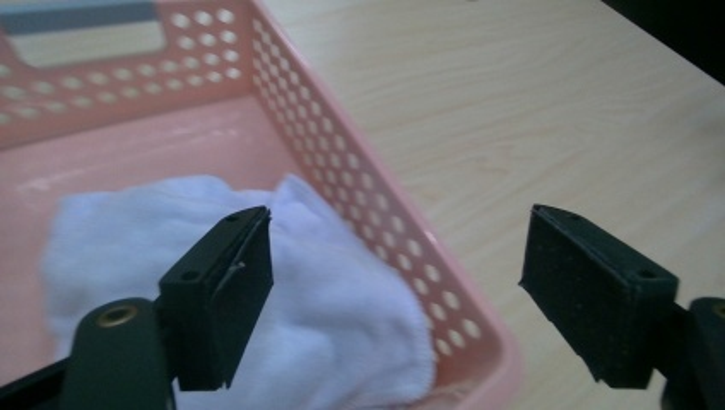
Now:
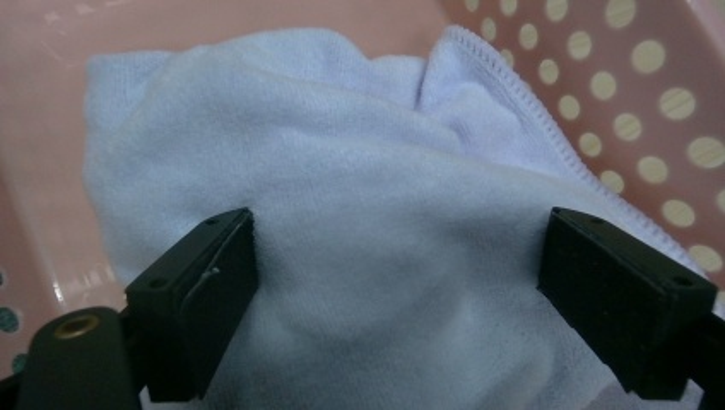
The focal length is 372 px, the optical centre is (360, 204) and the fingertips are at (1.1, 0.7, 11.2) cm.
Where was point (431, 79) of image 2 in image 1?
[274, 201]
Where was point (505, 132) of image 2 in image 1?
[314, 227]
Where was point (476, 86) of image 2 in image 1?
[299, 204]
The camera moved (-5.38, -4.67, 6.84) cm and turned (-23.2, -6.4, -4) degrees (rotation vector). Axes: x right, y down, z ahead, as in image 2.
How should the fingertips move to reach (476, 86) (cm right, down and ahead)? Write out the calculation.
Match in image 1: (299, 204)
Lens distortion: small
With the camera's turn undone = (299, 204) rotated by (23.2, 6.4, 4) degrees = (344, 42)
Parallax in x = 344 - 476 = -132 px
Pixels from centre = 344 - 360 = -16 px
Depth = (focal length * move right - pixels from centre * move ahead) / parallax = (372 * (-5.38) - (-16) * 6.84) / (-132) = (-2001.36 - (-109.44)) / (-132) = -1891.92 / (-132) = 14.3 cm
Right of the camera = (x - centre x) * depth / focal length = (476 - 360) * 14.3 / 372 = 4.5 cm
Down from the camera = (y - centre y) * depth / focal length = (86 - 204) * 14.3 / 372 = -4.5 cm
From the fingertips = (right, down, depth) - fingertips = (4.5, -4.5, 14.3) - (1.1, 0.7, 11.2) = (3.4, -5.2, 3.1) cm
Between the fingers? no
